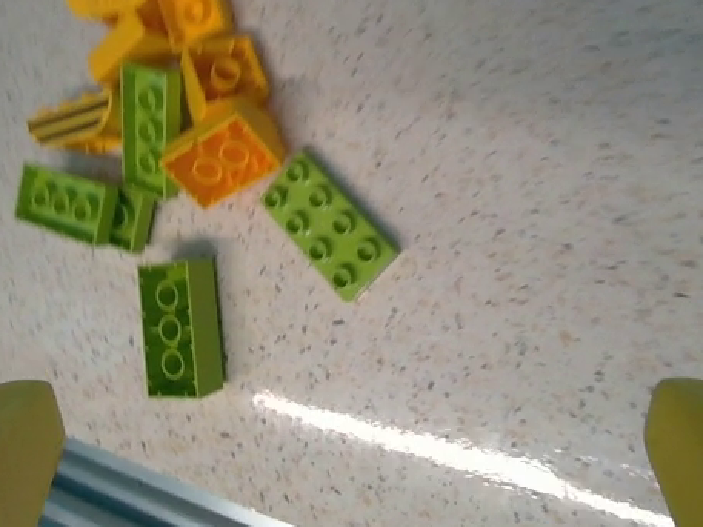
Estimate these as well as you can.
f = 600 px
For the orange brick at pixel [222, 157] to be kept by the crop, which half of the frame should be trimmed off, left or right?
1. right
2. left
1
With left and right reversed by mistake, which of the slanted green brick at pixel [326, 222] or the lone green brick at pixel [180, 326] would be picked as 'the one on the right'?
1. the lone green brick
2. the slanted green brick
1
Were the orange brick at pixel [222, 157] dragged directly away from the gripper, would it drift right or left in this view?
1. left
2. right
1
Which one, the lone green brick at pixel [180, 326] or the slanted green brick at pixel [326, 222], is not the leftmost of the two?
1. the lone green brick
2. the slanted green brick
2
